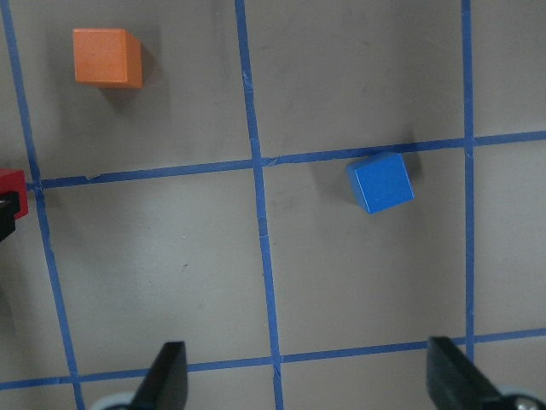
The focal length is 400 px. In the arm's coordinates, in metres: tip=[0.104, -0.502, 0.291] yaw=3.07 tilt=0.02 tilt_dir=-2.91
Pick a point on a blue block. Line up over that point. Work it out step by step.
Blue block: pixel (380, 179)
Going straight down, the gripper lands at: (281, 228)
Offset right in the image ≈ 0.098 m
Offset up in the image ≈ 0.055 m
Image right, in the arm's axes = (cos(yaw), sin(yaw)) = (cos(3.07), sin(3.07)) = (-0.997, 0.072)
Image up, in the arm's axes = (-sin(yaw), cos(yaw)) = (-0.072, -0.997)
Move = offset right × image right + offset up × image up = 0.098 × (-0.997, 0.072) + 0.055 × (-0.072, -0.997) = (-0.102, -0.048) m
New position = tip + move = (0.104, -0.502) + (-0.102, -0.048) = (0.002, -0.550) m
Distance to move = √((-0.102)² + (-0.048)²) = 0.113 m
Lined up before the move (within 0.02 m)? 0.113 ≥ 0.02, so no
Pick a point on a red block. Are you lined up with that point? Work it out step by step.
Red block: pixel (12, 178)
Going straight down, the gripper lands at: (281, 228)
Offset right in the image ≈ -0.268 m
Offset up in the image ≈ 0.065 m
Image right, in the arm's axes = (cos(yaw), sin(yaw)) = (cos(3.07), sin(3.07)) = (-0.997, 0.072)
Image up, in the arm's axes = (-sin(yaw), cos(yaw)) = (-0.072, -0.997)
Move = offset right × image right + offset up × image up = -0.268 × (-0.997, 0.072) + 0.065 × (-0.072, -0.997) = (0.263, -0.084) m
New position = tip + move = (0.104, -0.502) + (0.263, -0.084) = (0.367, -0.586) m
Distance to move = √(0.263² + (-0.084)²) = 0.276 m
Lined up (within 0.02 m)? 0.276 ≥ 0.02, so no
